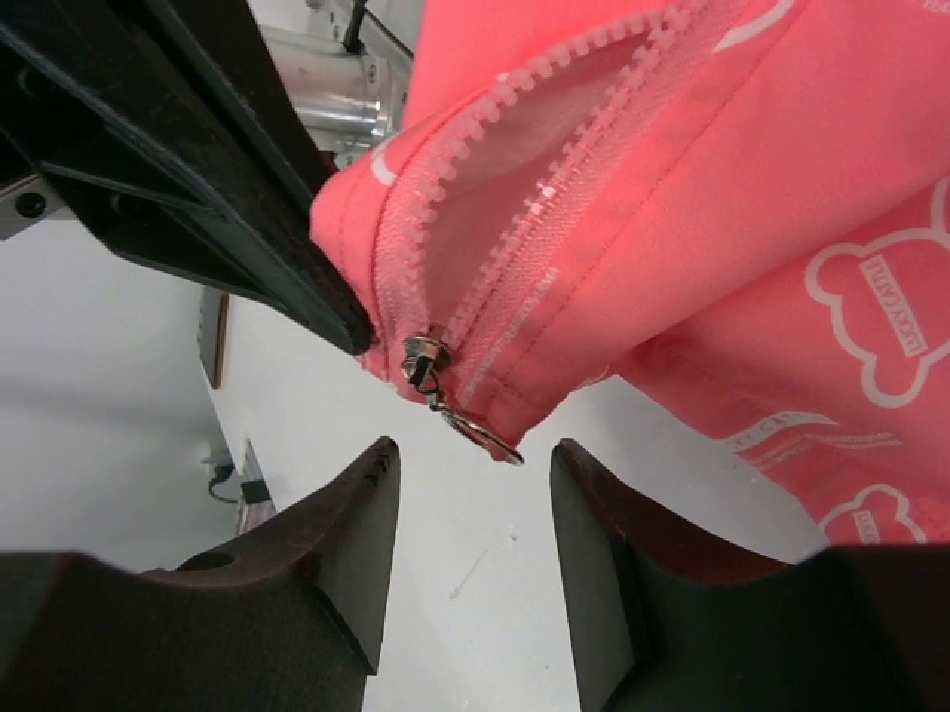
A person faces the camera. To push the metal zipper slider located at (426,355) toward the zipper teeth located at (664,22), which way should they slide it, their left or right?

left

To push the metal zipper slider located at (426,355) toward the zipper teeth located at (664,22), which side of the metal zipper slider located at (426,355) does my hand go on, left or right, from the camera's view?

left

